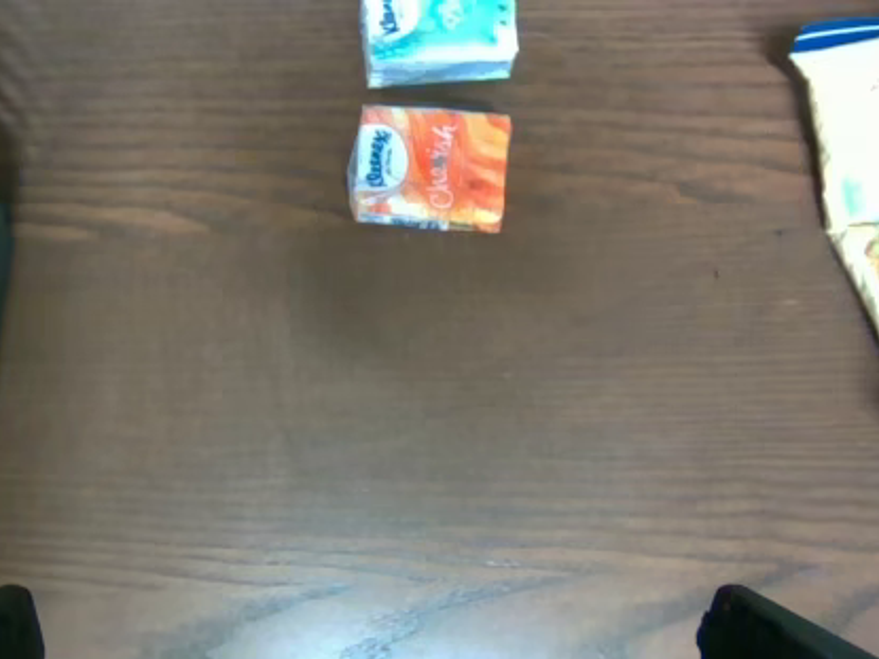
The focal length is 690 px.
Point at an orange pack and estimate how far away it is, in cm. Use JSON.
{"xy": [431, 151], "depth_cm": 32.8}
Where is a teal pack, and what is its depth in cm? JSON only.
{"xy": [435, 41], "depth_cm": 33.3}
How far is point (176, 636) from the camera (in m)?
0.334
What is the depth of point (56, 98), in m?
0.370
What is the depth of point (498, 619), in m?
0.328
